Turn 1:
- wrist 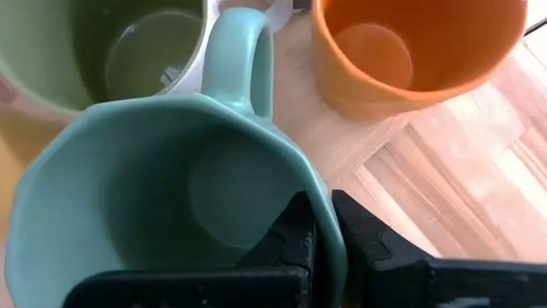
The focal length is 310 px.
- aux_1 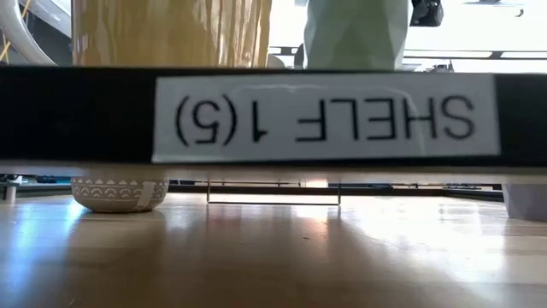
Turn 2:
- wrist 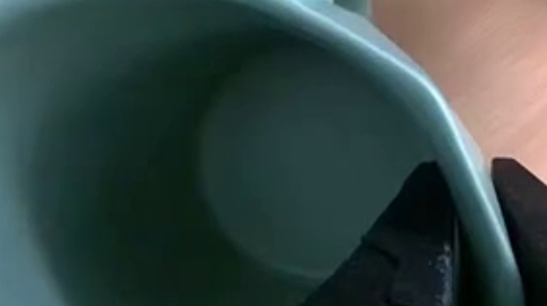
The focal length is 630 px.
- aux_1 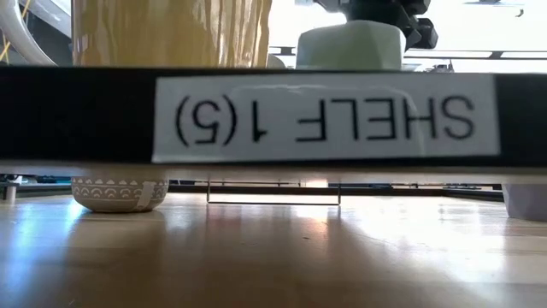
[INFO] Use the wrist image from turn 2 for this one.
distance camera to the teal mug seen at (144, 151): 0.134 m
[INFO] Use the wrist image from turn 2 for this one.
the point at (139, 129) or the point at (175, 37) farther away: the point at (139, 129)
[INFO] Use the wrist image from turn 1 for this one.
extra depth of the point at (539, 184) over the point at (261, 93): 0.115 m
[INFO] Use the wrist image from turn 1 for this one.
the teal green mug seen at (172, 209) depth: 0.135 m
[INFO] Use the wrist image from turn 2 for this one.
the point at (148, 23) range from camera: 0.098 m
